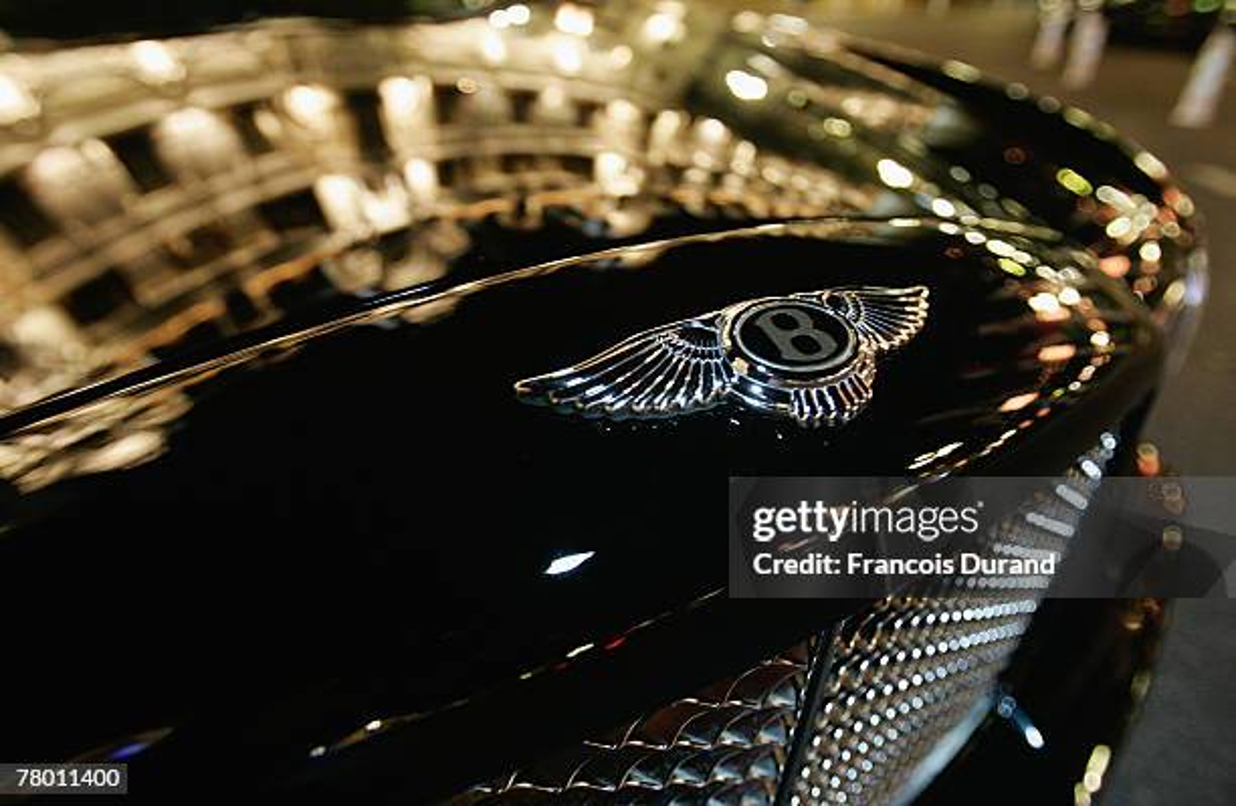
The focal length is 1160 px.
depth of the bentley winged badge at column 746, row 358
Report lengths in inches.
Looks like 20.4 in.
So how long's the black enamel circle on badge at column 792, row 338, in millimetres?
About 56 mm.
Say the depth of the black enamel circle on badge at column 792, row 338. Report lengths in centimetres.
It's about 52.7 cm away.
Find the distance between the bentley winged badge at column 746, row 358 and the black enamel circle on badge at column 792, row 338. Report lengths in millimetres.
Looks like 26 mm.
